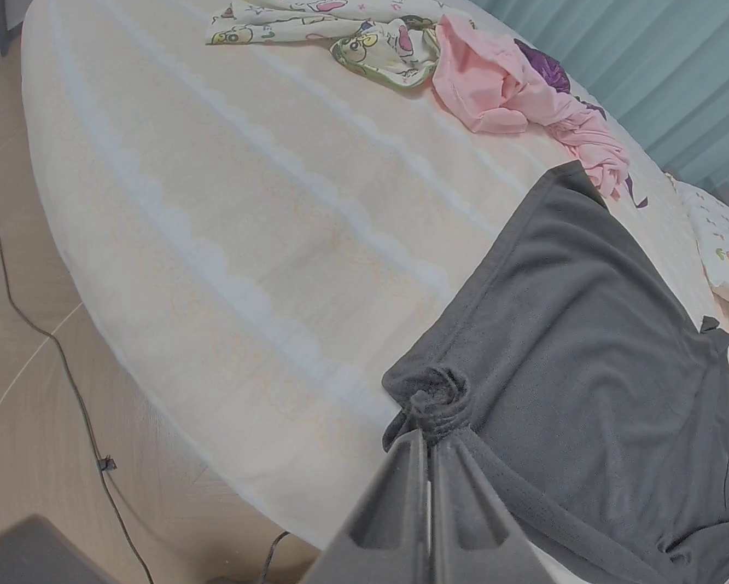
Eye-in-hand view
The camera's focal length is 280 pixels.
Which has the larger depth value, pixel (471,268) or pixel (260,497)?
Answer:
Seen from the camera, of pixel (471,268) and pixel (260,497) the further one is pixel (471,268).
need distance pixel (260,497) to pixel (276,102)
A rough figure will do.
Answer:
As the crow flies, pixel (260,497) to pixel (276,102) is 10 in.
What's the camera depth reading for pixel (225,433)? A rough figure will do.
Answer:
Judging by eye, pixel (225,433) is 4 in from the camera.
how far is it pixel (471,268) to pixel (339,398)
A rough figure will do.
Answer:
As the crow flies, pixel (471,268) to pixel (339,398) is 4 in.
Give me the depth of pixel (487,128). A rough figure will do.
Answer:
The image puts pixel (487,128) at a depth of 10 in.
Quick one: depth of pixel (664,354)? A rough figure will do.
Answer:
Pixel (664,354) has a depth from the camera of 8 in.
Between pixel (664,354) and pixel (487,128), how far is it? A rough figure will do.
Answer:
A straight line from pixel (487,128) to pixel (664,354) would be 13 in long.
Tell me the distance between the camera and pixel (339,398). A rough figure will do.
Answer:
Pixel (339,398) sits 5 in from the camera.
